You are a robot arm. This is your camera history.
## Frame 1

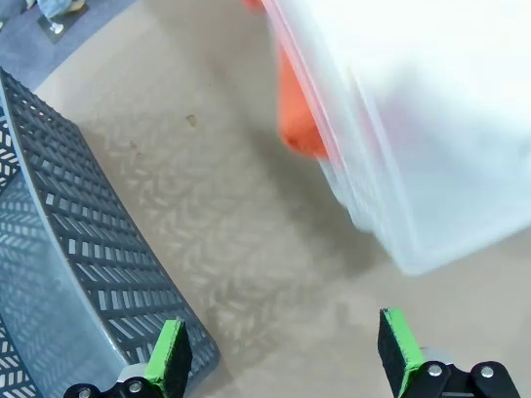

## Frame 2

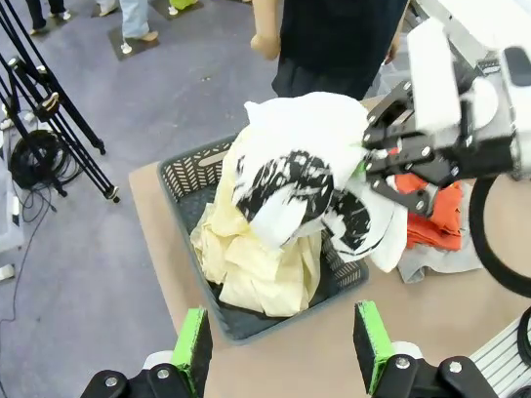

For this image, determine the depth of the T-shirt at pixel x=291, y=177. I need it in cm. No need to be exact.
31 centimetres
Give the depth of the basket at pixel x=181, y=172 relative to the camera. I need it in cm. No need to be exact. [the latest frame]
58 centimetres
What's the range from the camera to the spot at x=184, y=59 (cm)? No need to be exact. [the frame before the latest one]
31 centimetres
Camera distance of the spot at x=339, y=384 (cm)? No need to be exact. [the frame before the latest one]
23 centimetres
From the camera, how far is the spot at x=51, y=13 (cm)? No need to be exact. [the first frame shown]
146 centimetres
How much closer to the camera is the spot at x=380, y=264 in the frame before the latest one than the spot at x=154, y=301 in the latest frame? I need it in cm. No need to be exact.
115 centimetres
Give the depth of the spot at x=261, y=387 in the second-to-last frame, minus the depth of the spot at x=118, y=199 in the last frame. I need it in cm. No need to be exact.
-133 centimetres
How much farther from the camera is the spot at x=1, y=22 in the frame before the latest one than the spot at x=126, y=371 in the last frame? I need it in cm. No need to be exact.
51 centimetres
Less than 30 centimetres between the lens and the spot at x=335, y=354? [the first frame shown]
yes
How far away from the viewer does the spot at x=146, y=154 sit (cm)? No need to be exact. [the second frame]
168 centimetres
